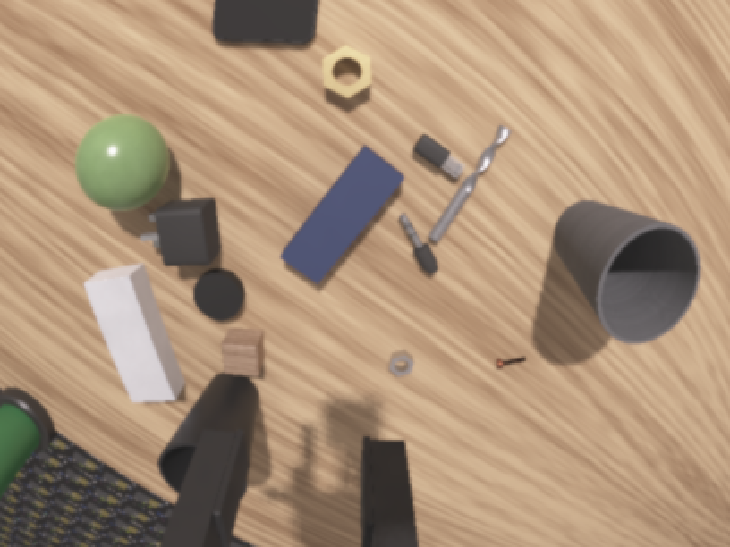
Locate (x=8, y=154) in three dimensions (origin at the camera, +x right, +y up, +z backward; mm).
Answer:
(-322, 114, -317)

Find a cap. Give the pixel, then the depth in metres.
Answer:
[219,294], 0.357 metres

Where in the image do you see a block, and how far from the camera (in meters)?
(342, 213), 0.322 meters

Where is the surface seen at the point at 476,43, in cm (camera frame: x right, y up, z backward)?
(8.2, 16.6, -29.6)

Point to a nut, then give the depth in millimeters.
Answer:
[346,54], 285 millimeters

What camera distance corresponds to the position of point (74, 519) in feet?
5.920

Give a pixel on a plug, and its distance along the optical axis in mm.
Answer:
[421, 247], 346 mm

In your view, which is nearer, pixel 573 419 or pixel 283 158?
pixel 283 158

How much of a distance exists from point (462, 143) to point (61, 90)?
32.7 centimetres

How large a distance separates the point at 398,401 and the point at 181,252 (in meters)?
0.234

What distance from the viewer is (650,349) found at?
0.395 meters

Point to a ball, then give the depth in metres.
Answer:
(122, 163), 0.262 metres

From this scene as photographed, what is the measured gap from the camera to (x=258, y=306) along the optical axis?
0.375 metres

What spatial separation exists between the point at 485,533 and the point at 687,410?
292 millimetres

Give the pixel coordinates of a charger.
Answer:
(186,231)

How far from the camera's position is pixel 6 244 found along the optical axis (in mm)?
350

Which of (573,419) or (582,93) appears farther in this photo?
(573,419)

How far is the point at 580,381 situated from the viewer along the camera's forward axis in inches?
16.03

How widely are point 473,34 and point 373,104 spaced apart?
91 mm

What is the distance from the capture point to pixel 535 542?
20.13 inches

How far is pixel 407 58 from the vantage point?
301mm

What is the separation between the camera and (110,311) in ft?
1.130
